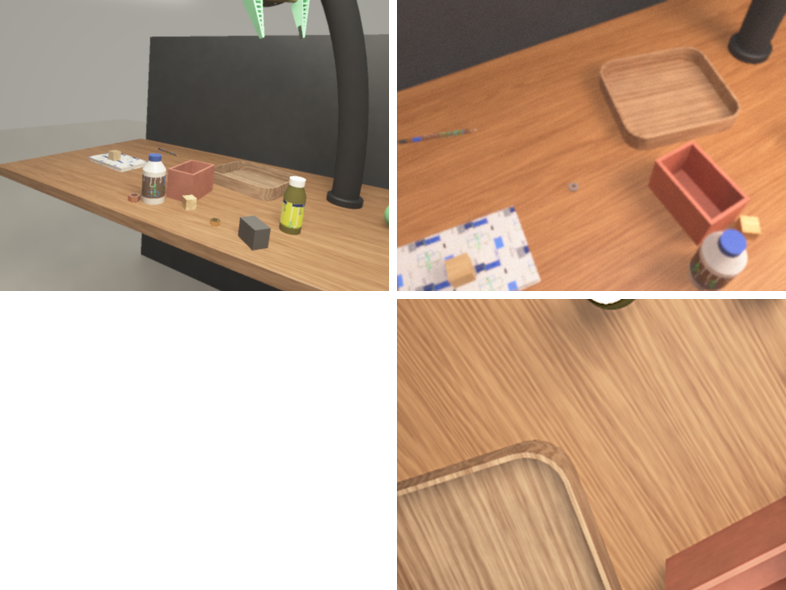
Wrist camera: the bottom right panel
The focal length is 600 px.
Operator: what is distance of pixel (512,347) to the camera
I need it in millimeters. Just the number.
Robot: 496
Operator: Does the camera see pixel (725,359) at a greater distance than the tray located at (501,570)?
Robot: No
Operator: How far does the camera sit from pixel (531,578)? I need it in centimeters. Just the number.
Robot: 55.6
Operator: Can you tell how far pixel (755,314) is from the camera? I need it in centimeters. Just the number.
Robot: 46.7
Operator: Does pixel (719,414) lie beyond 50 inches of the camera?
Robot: No
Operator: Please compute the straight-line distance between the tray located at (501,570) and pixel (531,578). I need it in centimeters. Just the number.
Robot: 3.0
